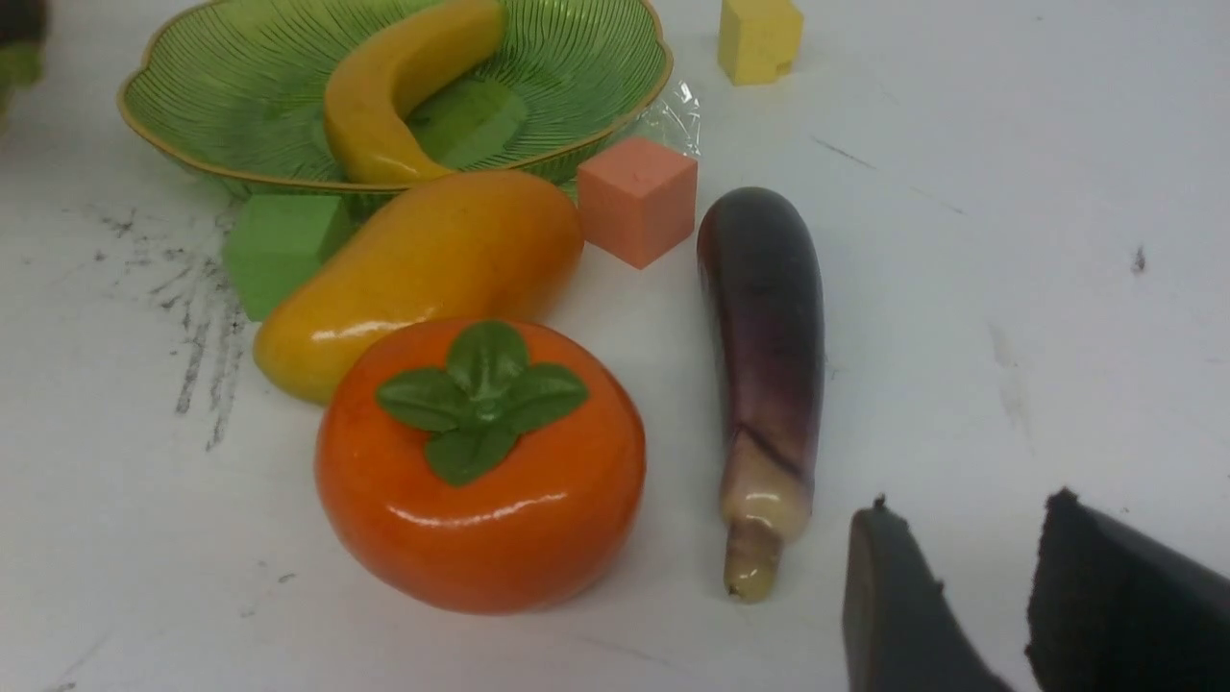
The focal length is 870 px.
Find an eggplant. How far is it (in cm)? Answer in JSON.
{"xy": [757, 262], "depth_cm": 30.0}
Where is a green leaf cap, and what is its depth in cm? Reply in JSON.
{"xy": [480, 402], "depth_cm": 22.2}
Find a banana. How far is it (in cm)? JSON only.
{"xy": [425, 49], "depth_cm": 43.4}
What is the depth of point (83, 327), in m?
0.333
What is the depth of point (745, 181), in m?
0.416
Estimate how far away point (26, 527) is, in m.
0.265
